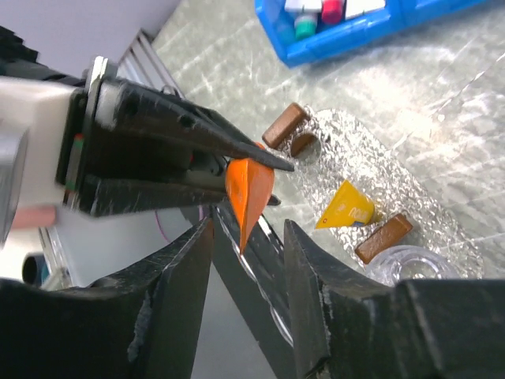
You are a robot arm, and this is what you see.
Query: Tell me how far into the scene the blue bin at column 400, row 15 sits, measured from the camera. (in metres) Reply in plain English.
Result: Looking through the camera, the blue bin at column 400, row 15 is about 0.337 metres away.
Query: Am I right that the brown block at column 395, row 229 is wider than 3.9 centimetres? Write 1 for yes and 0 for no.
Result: 0
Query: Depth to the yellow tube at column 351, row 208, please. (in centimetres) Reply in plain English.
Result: The distance between the lens and the yellow tube at column 351, row 208 is 26.9 centimetres.
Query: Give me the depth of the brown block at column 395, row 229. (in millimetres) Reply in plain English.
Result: The camera is separated from the brown block at column 395, row 229 by 291 millimetres.
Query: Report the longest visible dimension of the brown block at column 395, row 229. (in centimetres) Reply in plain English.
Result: The length of the brown block at column 395, row 229 is about 5.9 centimetres.
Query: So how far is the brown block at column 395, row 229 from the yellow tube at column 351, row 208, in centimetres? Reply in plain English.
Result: Measured in 3D, the distance from the brown block at column 395, row 229 to the yellow tube at column 351, row 208 is 5.7 centimetres.
